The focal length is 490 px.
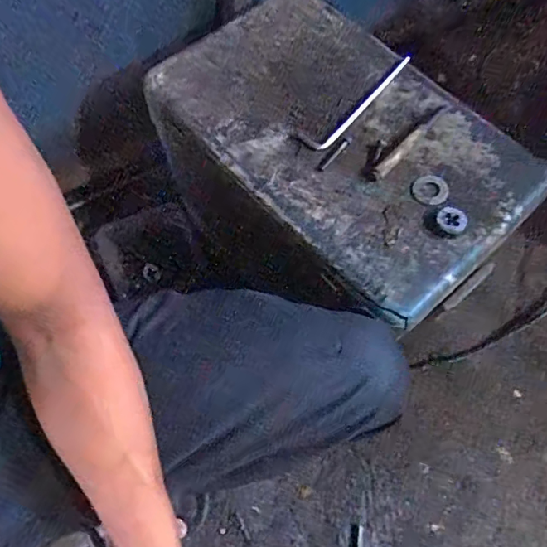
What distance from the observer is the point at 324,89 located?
725 mm

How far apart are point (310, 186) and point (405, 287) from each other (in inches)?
6.69

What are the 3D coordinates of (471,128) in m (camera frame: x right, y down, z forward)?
(0.260, -0.189, 0.638)

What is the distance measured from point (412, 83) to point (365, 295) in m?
0.311

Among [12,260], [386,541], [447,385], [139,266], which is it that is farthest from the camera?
[447,385]

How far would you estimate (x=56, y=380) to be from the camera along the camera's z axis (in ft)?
1.099

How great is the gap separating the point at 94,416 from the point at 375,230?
0.374 meters

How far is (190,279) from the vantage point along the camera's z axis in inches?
26.89

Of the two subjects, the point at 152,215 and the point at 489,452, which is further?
the point at 489,452

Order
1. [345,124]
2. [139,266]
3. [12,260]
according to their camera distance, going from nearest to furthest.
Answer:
1. [12,260]
2. [345,124]
3. [139,266]

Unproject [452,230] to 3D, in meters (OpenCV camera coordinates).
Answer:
(0.210, -0.050, 0.571)

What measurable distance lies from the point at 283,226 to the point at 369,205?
10.9cm

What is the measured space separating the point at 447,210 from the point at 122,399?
1.408ft

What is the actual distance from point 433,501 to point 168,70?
79.2 centimetres

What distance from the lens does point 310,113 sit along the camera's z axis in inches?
26.66

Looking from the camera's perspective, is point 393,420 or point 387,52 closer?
point 387,52

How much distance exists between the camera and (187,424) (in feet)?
2.630

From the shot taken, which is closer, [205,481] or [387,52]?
[387,52]

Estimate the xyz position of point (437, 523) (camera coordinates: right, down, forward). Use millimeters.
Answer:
(268, 409, 798)

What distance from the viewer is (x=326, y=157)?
0.619 metres

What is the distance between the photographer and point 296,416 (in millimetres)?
813

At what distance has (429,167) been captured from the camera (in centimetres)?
61.7

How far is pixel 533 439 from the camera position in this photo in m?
0.844
